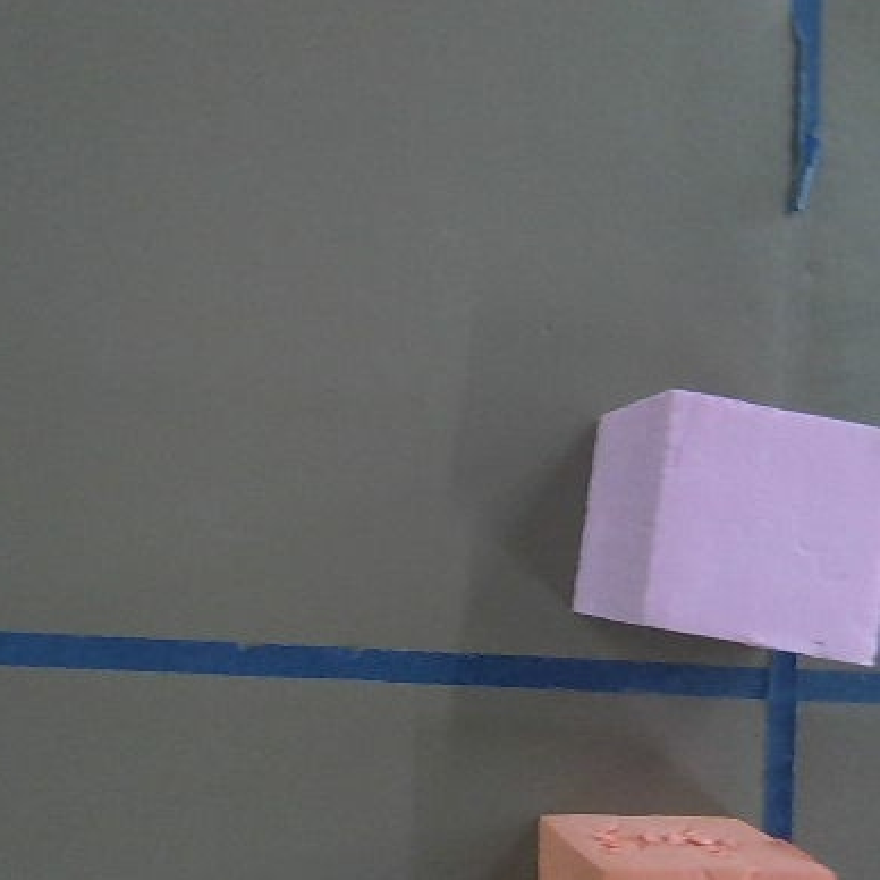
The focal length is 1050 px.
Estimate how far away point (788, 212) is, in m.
0.33
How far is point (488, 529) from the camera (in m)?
0.32
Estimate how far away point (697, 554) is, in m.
0.26
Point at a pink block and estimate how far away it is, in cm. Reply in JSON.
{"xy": [740, 520], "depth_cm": 26.3}
